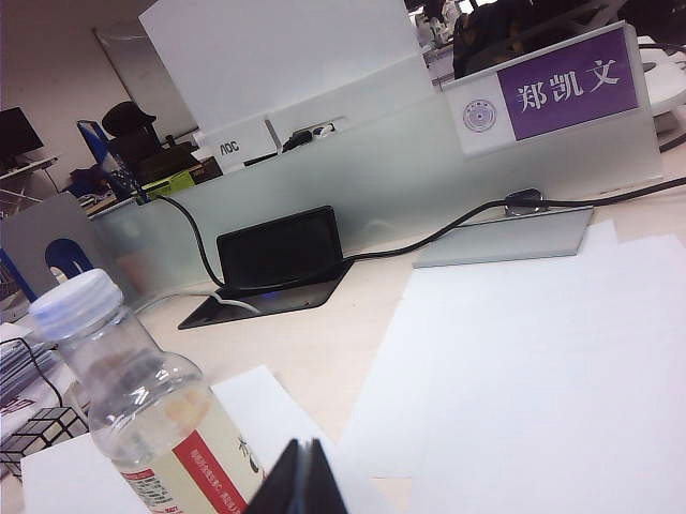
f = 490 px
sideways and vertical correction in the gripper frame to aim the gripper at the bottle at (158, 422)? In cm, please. The gripper should go 9.2 centimeters to the left and 12.5 centimeters down.
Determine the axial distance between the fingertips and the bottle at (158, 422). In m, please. Around 0.107 meters forward.
